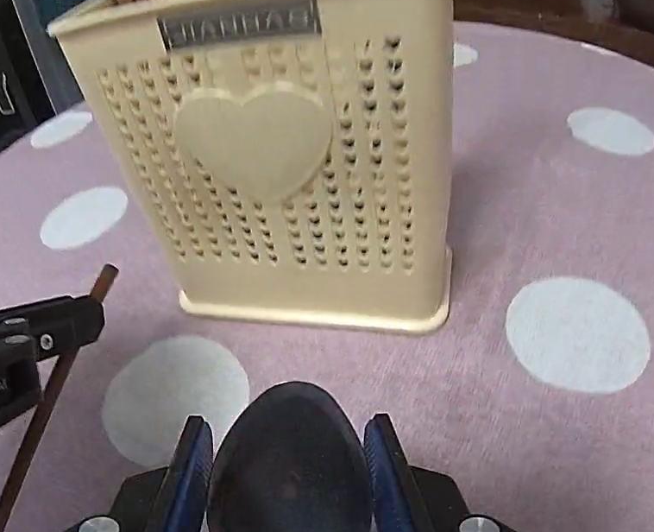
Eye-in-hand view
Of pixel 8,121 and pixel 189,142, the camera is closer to pixel 189,142.
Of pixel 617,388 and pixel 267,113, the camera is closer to pixel 267,113.
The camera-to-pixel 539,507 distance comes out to 17 cm.
